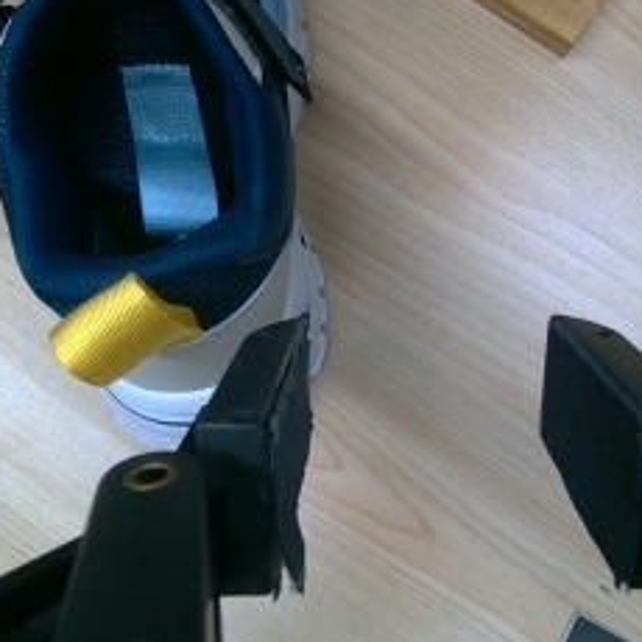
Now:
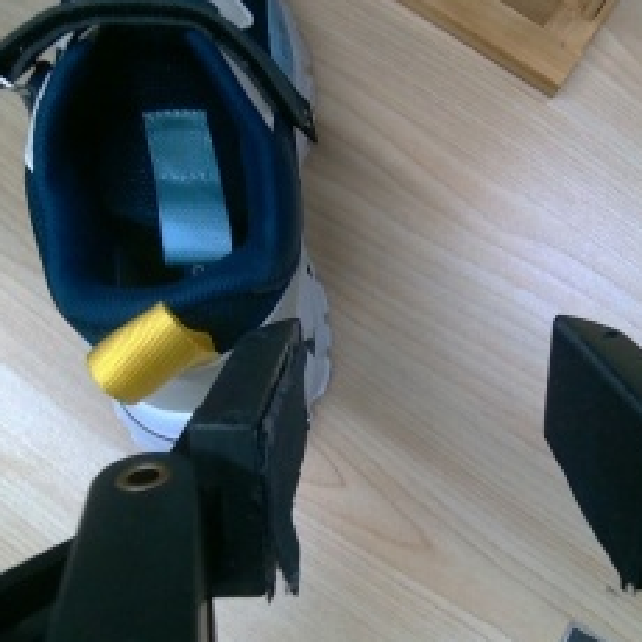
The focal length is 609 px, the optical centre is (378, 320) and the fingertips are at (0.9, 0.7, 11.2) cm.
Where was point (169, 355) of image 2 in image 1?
[144, 331]
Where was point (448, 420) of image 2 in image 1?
[449, 400]
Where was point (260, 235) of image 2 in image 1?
[248, 200]
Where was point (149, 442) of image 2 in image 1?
[132, 422]
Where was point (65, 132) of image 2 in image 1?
[30, 85]
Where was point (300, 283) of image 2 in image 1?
[292, 255]
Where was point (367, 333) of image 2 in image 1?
[364, 308]
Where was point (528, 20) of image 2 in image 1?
out of view
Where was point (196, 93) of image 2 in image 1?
[180, 46]
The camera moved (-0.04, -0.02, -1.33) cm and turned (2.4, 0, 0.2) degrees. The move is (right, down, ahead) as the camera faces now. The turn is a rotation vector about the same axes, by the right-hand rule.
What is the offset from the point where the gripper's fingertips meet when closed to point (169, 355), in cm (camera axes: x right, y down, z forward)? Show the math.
Same point in image 1: (144, 331)
Lens distortion: small
Corrected for the turn = (144, 331) rotated by (-2.4, 0, -0.2) degrees = (144, 357)
Disparity in x = 144 - 169 = -25 px
Pixels from centre = 144 - 378 = -234 px
Depth = (focal length × move right - pixels from centre × move ahead) / disparity = (609 × (-0.04) - (-234) × (-1.33)) / (-25) = (-24.36 - 311.22) / (-25) = -335.58 / (-25) = 13.4 cm
Right of the camera = (x - centre x) × depth / focal length = (169 - 378) × 13.4 / 609 = -4.6 cm
Down from the camera = (y - centre y) × depth / focal length = (355 - 320) × 13.4 / 609 = 0.8 cm
From the fingertips = (right, down, depth) - fingertips = (-4.6, 0.8, 13.4) - (0.9, 0.7, 11.2) = (-5.5, 0.1, 2.2) cm
Between the fingers? no
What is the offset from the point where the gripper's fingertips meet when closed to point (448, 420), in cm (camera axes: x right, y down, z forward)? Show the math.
Same point in image 1: (449, 400)
Lens distortion: small
Corrected for the turn = (449, 400) rotated by (-2.4, 0, -0.2) degrees = (450, 426)
Disparity in y = 426 - 420 = 6 px, too small to triangulate
Depth ≈ 23.8 cm
Right of the camera = (x - centre x) × depth / focal length = (448 - 378) × 23.8 / 609 = 2.7 cm
Down from the camera = (y - centre y) × depth / focal length = (420 - 320) × 23.8 / 609 = 3.9 cm
From the fingertips = (right, down, depth) - fingertips = (2.7, 3.9, 23.8) - (0.9, 0.7, 11.2) = (1.8, 3.2, 12.6) cm
Between the fingers? no
